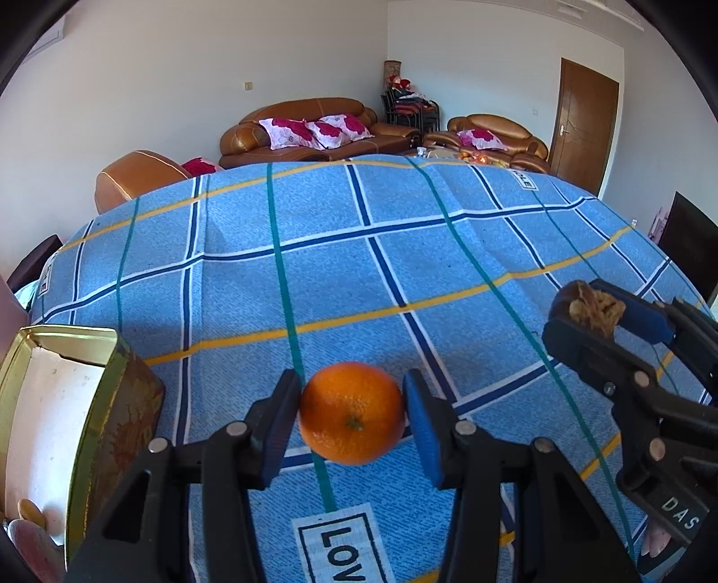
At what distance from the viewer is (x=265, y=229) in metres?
0.22

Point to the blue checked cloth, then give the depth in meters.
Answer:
[404, 251], 0.217 meters

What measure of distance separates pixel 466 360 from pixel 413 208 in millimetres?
147

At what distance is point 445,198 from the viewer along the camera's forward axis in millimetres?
244

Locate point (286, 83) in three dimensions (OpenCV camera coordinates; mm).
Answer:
(-667, -2324, 2096)

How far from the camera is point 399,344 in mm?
167

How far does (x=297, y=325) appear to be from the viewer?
174 millimetres

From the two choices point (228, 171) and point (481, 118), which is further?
point (481, 118)

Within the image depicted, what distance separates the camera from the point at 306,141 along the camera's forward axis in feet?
6.29

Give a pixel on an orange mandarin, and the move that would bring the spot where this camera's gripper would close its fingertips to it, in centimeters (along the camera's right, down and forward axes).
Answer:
[352,413], offset (0.1, 0.5, -3.3)

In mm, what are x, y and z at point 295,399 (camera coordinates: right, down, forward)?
(-22, 37, 103)

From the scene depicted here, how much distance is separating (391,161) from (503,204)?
0.13 meters

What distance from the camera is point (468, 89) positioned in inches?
103.29

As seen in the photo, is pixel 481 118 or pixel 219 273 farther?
pixel 481 118

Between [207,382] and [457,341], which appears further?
[457,341]

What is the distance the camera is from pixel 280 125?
185.3 cm

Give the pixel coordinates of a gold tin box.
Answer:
(59,404)

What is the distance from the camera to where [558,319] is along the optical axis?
0.08 meters

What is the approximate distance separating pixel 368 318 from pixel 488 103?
4122 millimetres

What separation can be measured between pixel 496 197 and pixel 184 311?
32.1 cm
